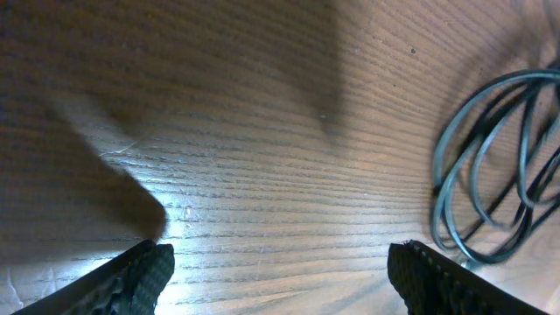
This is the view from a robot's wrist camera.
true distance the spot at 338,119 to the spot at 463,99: 9.8cm
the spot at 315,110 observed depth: 11.4cm
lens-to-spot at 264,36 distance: 9.2cm
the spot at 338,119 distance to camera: 12.2cm
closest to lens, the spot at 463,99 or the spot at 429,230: the spot at 463,99
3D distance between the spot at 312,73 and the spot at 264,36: 2.4cm
